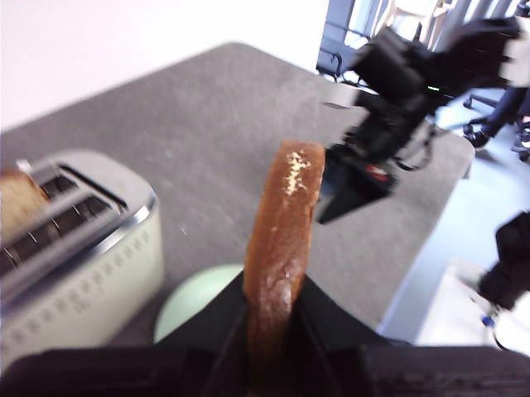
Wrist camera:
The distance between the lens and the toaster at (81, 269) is 350 mm.
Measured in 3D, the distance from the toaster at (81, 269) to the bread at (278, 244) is 315 mm.
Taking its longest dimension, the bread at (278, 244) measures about 68 mm.
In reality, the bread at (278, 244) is 16 mm wide.
